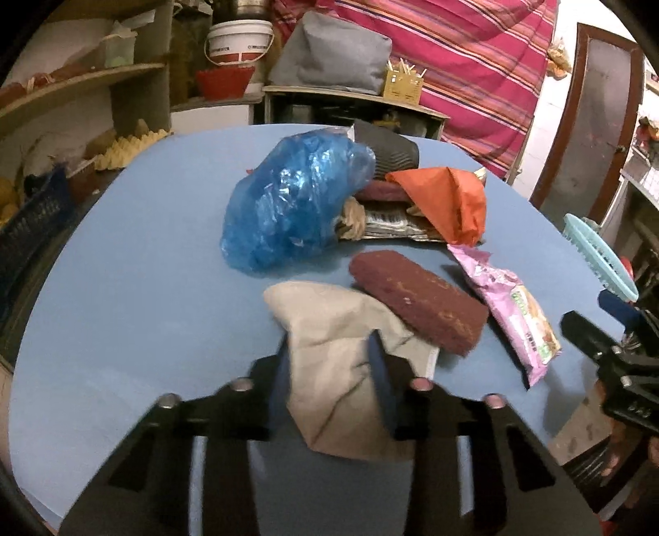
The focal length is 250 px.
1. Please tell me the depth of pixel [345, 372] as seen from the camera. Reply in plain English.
The depth of pixel [345, 372] is 10.6 cm.
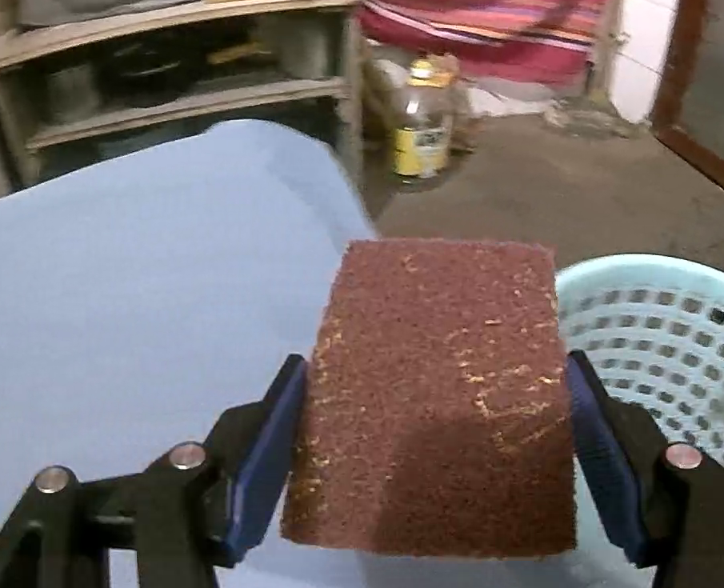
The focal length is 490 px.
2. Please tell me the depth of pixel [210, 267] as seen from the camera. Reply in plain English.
The depth of pixel [210, 267] is 33.7 cm.
